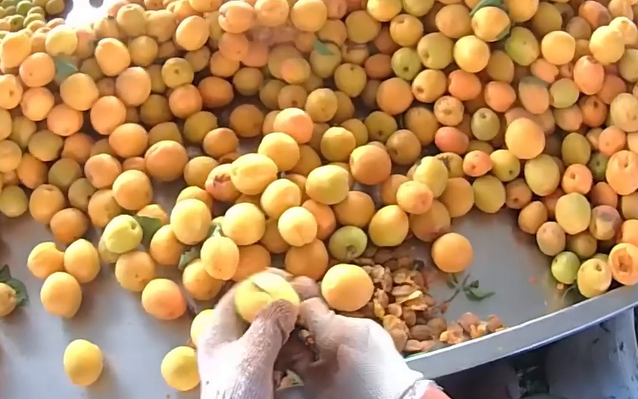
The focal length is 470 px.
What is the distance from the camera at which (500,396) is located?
0.793 metres

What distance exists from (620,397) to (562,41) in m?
0.495

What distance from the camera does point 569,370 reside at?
0.743 metres

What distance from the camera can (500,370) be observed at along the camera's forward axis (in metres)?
0.810

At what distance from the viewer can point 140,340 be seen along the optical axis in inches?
20.43

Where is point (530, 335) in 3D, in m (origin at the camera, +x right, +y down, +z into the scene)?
(0.218, 0.134, 0.430)

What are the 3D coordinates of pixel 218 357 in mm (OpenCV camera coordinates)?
(-72, 116, 326)

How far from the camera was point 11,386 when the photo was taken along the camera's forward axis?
1.500 ft

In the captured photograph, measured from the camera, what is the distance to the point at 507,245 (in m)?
0.570

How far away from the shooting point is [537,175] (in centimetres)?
54.3

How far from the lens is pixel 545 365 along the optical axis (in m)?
0.886

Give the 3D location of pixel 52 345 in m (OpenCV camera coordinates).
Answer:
(-0.324, 0.179, 0.492)

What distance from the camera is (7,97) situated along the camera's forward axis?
540 millimetres
